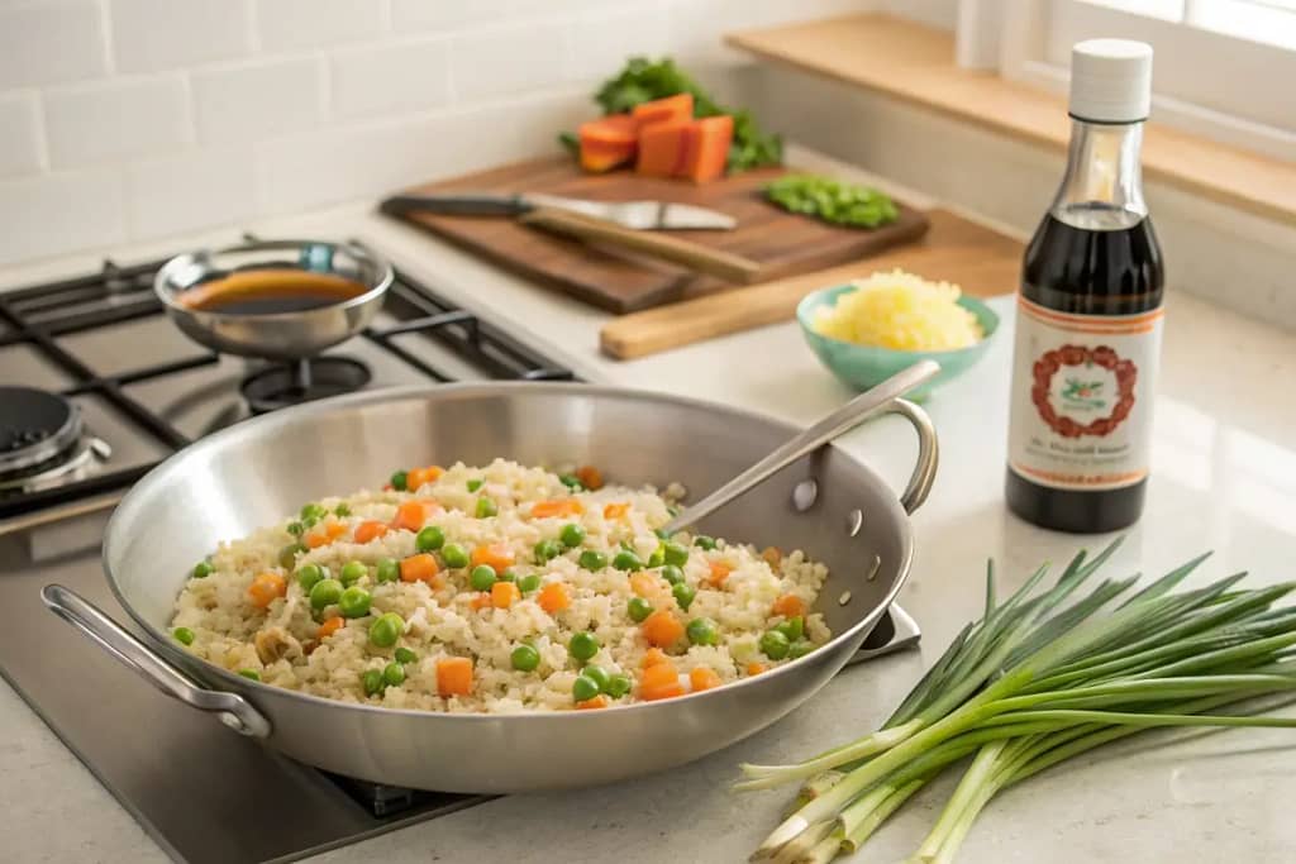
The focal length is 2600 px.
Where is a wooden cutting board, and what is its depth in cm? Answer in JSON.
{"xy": [649, 273], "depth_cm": 158.3}
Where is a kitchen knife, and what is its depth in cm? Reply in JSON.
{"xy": [556, 203], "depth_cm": 166.8}
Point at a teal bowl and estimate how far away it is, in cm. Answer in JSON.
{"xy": [887, 361], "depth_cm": 140.7}
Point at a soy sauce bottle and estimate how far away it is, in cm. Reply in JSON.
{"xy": [1091, 311], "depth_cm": 124.0}
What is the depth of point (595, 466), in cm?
130.6
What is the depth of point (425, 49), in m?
1.751
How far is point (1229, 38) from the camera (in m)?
1.572
